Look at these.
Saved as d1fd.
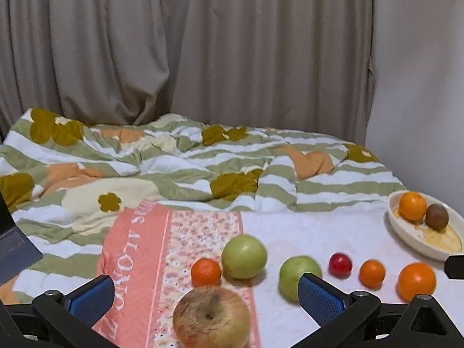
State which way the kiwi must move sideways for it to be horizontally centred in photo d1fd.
Left
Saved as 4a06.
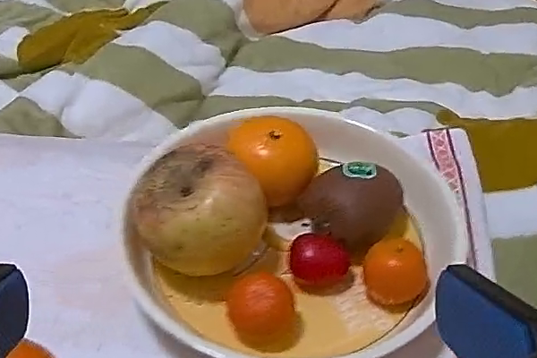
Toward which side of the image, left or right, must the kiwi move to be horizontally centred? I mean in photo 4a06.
Left
